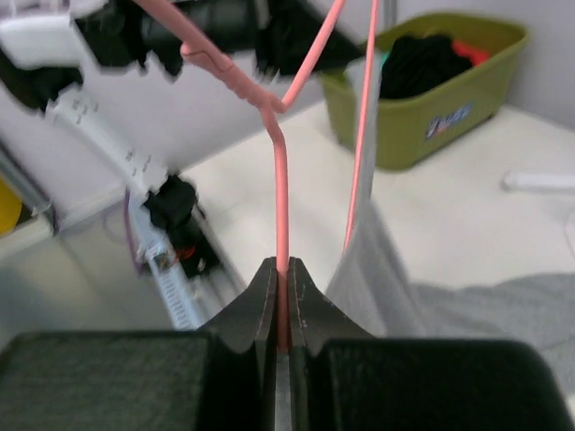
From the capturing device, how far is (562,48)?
702 millimetres

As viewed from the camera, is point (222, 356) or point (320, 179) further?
point (320, 179)

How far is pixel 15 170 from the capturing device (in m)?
0.74

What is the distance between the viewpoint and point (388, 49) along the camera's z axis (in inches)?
33.47

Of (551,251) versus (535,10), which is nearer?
(551,251)

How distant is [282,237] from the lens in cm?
13.5

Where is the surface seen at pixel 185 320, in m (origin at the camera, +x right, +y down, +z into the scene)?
(-0.167, 0.172, 0.591)

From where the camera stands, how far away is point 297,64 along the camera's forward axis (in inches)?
13.48

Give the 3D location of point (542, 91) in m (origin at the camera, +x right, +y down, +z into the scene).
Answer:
(0.539, -0.262, 0.770)

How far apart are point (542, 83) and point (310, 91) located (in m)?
0.55

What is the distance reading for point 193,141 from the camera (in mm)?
945

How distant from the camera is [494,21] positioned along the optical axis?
758 mm

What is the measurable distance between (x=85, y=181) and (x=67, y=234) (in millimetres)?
129

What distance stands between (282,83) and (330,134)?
22.2cm

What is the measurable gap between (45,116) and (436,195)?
0.66m

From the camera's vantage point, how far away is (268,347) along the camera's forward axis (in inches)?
2.83

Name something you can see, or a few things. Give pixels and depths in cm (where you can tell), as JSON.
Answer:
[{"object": "hanger wire", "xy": [281, 191]}, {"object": "grey fabric", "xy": [472, 308], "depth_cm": 51.2}]

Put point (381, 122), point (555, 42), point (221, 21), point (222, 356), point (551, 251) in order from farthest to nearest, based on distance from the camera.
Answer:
point (555, 42)
point (381, 122)
point (551, 251)
point (221, 21)
point (222, 356)
